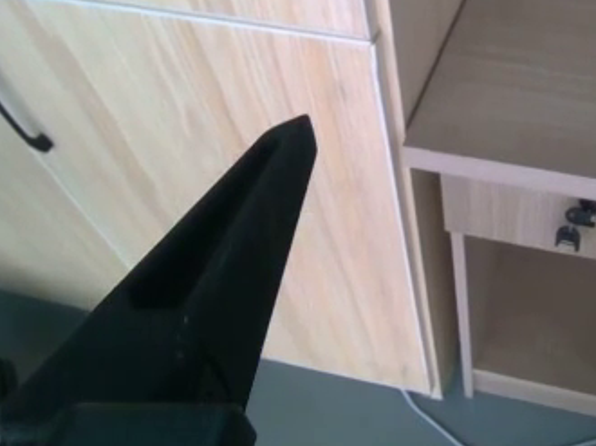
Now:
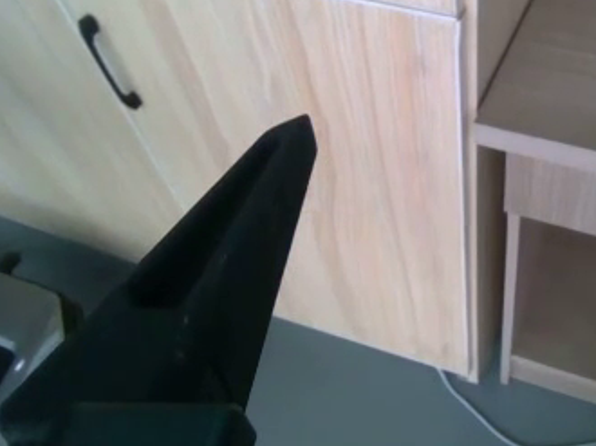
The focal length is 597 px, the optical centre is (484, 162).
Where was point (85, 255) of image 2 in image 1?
[18, 302]
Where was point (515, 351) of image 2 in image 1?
[476, 365]
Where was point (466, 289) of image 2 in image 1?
[417, 311]
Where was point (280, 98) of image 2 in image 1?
[201, 132]
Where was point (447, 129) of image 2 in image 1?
[375, 153]
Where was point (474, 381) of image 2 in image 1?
[438, 398]
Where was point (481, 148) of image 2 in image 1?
[414, 171]
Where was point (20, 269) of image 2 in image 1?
out of view
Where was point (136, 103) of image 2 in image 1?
[46, 146]
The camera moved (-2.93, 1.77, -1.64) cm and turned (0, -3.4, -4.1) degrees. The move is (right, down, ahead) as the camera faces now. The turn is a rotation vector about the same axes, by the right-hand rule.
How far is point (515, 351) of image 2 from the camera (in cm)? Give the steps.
Match in image 1: (476, 365)
Lens distortion: small
Without the rotation = (476, 365) rotated by (0, 3.4, 4.1) degrees = (497, 365)
Parallax in x = 497 - 515 = -18 px
Pixels from centre = 497 - 484 = 13 px
Depth = (focal length · move right - pixels from centre · move ahead) / parallax = (597 · (-2.93) - 13 · (-1.64)) / (-18) = (-1749.21 - (-21.32)) / (-18) = -1727.89 / (-18) = 96.0 cm
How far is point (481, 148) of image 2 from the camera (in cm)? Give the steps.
Match in image 1: (414, 171)
Lens distortion: small
Without the rotation = (414, 171) rotated by (0, 3.4, 4.1) degrees = (449, 167)
Parallax in x = 449 - 481 = -32 px
Pixels from centre = 449 - 484 = -35 px
Depth = (focal length · move right - pixels from centre · move ahead) / parallax = (597 · (-2.93) - (-35) · (-1.64)) / (-32) = (-1749.21 - 57.4) / (-32) = -1806.61 / (-32) = 56.5 cm
